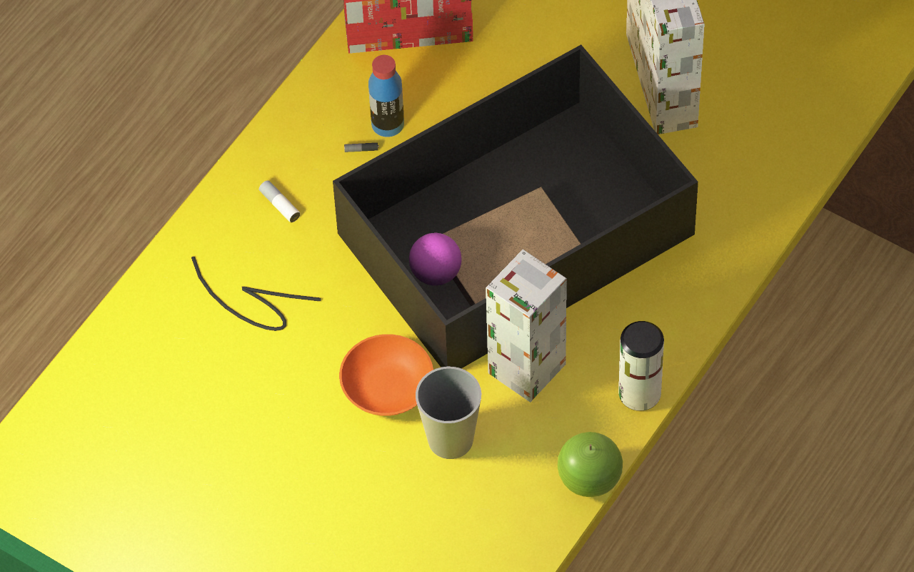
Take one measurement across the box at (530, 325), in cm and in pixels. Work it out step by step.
Real span ≈ 9.9 cm
Edges: (487, 325), (565, 326)
Span in the image = √((565 - 487)² + (326 - 325)²) = 78 px
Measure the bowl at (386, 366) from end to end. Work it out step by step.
Real span ≈ 10.7 cm
Edges: (366, 411), (401, 336)
Span in the image = √((401 - 366)² + (411 - 336)²) = 83 px
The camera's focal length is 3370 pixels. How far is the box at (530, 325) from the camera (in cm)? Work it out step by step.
Depth = focal length · real span / span in the image = 3370 · 9.9 / 78 = 427.7 cm
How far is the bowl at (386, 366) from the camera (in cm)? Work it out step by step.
Depth = focal length · real span / span in the image = 3370 · 10.7 / 83 = 434.4 cm
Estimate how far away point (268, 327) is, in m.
4.275
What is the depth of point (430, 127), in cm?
429.6
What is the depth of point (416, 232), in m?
4.351
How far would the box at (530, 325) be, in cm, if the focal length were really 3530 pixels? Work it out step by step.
Depth = focal length · real span / span in the image = 3530 · 9.9 / 78 = 448.0 cm
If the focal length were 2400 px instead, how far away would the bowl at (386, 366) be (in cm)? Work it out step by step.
Depth = focal length · real span / span in the image = 2400 · 10.7 / 83 = 309.4 cm
